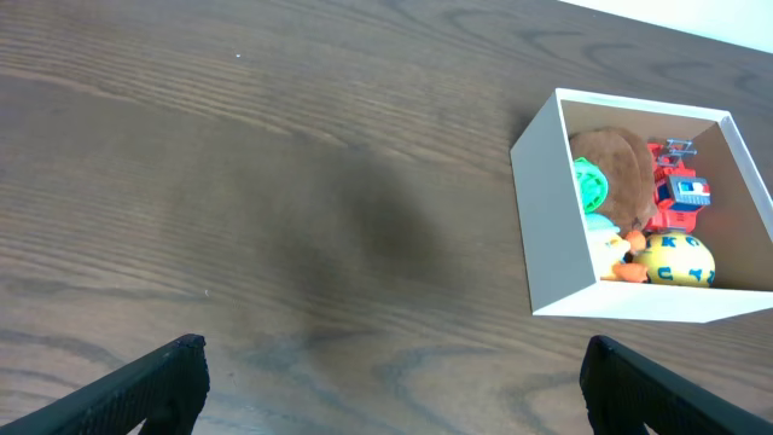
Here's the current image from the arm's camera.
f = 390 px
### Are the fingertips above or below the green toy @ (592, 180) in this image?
below

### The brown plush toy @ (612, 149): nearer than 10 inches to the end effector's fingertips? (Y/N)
N

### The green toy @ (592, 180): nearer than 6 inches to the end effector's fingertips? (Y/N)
N

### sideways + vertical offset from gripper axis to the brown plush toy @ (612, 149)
right by 8.1 inches, down by 1.1 inches

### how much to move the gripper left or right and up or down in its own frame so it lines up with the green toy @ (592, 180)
right by 7.1 inches, down by 2.0 inches

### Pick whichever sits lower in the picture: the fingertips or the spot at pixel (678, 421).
the spot at pixel (678, 421)

